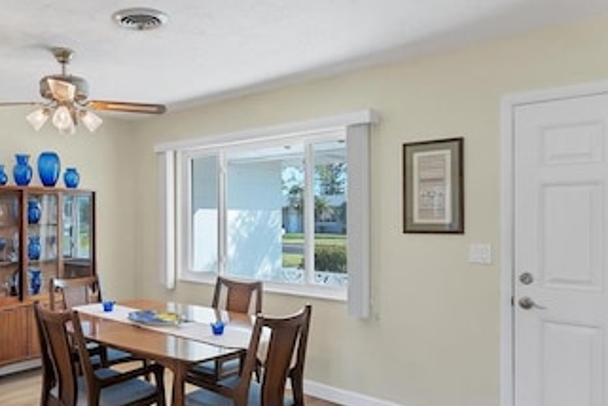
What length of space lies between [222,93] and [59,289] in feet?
6.69

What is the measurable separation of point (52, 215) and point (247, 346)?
2.72 m

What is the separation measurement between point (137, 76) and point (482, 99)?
2.26 metres

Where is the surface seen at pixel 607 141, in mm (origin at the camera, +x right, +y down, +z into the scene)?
(1505, -311, 3230)

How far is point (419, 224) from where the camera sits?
380 centimetres

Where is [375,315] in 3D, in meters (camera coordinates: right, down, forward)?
(0.46, 0.78, 3.96)

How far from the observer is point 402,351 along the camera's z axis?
385 cm

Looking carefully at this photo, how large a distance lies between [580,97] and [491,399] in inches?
69.5

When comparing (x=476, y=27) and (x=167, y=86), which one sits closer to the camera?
(x=476, y=27)

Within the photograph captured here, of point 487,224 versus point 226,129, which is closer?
point 487,224

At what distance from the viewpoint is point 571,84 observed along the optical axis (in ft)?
10.9

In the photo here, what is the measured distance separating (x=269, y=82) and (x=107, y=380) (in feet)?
8.23

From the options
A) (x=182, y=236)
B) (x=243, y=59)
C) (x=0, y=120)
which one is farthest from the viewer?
(x=182, y=236)

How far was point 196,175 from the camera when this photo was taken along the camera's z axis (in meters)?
5.18

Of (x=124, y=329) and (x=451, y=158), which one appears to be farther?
(x=451, y=158)

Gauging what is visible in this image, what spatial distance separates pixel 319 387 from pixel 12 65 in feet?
10.4

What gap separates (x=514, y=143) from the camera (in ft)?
11.4

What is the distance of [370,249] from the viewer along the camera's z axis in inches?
156

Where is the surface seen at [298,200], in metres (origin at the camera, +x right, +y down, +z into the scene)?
(-0.08, -0.02, 4.53)

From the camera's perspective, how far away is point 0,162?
4.32m

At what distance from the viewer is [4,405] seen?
359 cm

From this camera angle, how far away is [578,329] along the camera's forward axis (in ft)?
10.8

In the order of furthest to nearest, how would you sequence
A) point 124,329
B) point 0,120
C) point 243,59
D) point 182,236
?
point 182,236 → point 0,120 → point 243,59 → point 124,329
